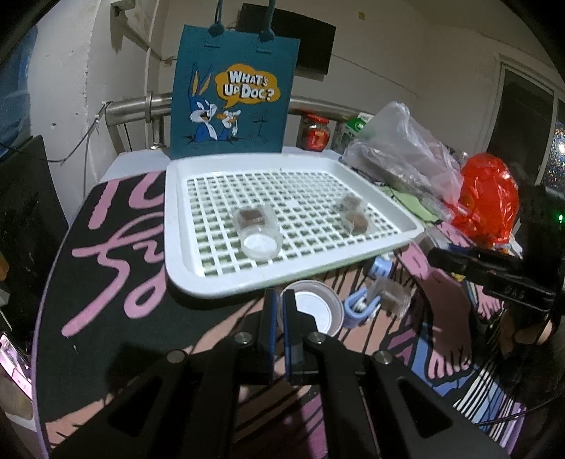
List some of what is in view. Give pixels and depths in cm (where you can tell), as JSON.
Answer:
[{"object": "clear plastic cup", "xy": [317, 310]}, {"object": "red bag", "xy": [487, 204]}, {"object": "white slotted tray", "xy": [176, 226], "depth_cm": 18.4}]

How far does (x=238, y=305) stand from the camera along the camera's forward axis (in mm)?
175

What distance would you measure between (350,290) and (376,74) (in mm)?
2416

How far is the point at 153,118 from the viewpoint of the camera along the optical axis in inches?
16.13

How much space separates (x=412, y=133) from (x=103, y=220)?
2.025 feet

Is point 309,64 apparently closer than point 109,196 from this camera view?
No

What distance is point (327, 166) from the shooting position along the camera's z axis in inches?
16.55

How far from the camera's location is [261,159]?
1.189 feet

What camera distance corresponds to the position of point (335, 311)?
5.07 inches

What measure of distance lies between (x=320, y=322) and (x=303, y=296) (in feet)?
0.065

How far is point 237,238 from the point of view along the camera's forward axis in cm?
22.1

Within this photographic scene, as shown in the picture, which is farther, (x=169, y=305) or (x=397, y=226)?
(x=397, y=226)

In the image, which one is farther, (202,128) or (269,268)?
(202,128)

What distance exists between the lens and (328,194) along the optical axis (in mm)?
341

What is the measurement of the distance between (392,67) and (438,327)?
8.614 ft

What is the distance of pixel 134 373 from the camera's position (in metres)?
0.107

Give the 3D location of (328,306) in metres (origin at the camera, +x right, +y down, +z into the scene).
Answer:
(0.031, 0.044, 0.132)

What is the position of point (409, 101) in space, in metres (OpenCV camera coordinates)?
(1.597, -1.699, 1.926)
